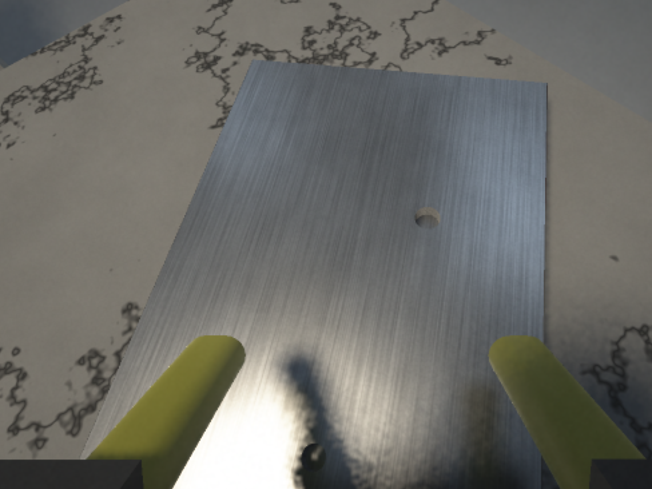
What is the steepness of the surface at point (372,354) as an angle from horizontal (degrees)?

0°

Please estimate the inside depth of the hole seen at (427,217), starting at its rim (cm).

0.6 centimeters

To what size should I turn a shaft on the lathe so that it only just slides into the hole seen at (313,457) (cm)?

0.7 centimeters

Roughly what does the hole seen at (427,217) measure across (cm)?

0.9 centimeters

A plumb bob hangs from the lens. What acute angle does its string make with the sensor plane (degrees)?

63°

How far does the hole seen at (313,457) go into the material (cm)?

0.7 centimeters

